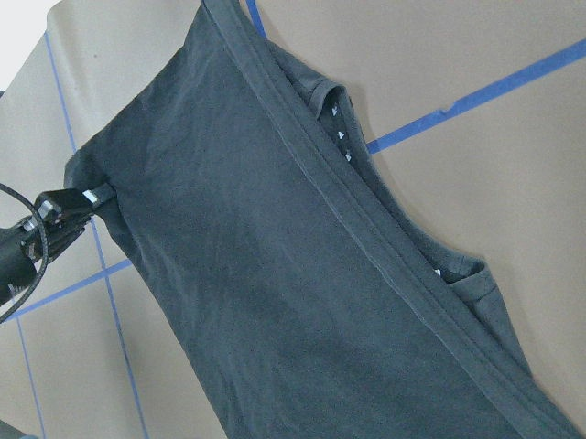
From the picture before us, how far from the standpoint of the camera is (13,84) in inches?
30.12

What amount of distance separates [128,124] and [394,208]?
0.364 meters

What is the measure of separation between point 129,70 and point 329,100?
1.040 ft

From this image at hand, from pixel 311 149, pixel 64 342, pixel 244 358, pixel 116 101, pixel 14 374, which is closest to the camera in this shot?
pixel 311 149

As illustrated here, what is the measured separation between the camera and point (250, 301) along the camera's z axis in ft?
1.409

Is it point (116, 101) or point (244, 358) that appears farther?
point (116, 101)

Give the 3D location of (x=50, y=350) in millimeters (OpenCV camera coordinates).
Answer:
(-445, 243, 773)

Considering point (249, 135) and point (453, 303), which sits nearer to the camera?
point (453, 303)

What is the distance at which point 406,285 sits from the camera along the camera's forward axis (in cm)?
32.2

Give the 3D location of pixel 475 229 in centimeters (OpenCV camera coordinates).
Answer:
(12.7, 0.8, 29.6)

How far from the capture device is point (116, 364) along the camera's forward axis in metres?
0.628

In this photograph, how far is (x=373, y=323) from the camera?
34.7 centimetres

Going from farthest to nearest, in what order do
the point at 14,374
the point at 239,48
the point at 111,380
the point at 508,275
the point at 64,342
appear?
1. the point at 14,374
2. the point at 64,342
3. the point at 111,380
4. the point at 239,48
5. the point at 508,275

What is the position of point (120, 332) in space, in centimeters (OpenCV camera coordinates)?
(-25.2, 16.6, 61.3)

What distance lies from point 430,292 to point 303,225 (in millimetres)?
125

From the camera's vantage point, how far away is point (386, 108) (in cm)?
32.7

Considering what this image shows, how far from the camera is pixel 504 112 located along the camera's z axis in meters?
0.279

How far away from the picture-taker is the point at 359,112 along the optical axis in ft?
1.125

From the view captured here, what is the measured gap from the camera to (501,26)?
27.5cm

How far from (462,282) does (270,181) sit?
192 mm

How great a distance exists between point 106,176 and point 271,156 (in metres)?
0.288

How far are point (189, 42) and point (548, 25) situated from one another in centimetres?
34.3

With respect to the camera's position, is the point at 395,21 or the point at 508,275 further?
the point at 395,21
